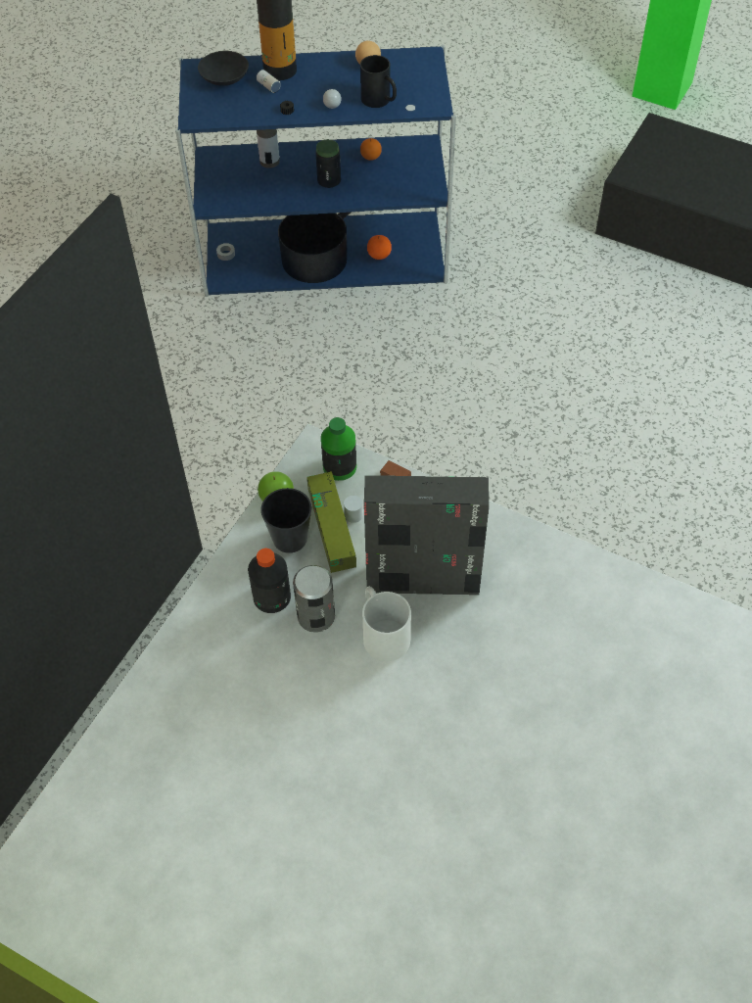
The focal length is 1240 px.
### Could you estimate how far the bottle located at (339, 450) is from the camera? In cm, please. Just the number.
225

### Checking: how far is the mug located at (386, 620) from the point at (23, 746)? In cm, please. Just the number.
98

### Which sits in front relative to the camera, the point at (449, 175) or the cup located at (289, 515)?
cup located at (289, 515)

